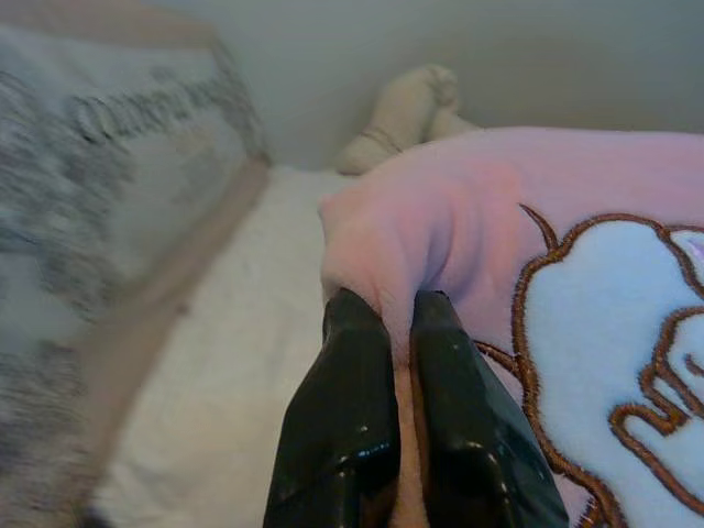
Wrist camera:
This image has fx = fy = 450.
I'd like the distance from the camera to pixel (303,402). Give it in mm. -> Roughly 67 mm
Pixel (303,402) from pixel (562,396), distance (mm)? -> Roughly 58 mm
Give the 3D distance separating pixel (239,457) and pixel (466,305). Give it in mm. -> Roughly 390 mm
Is pixel (149,198) nearer to the camera than pixel (239,457), or the other way round? -> Pixel (239,457)
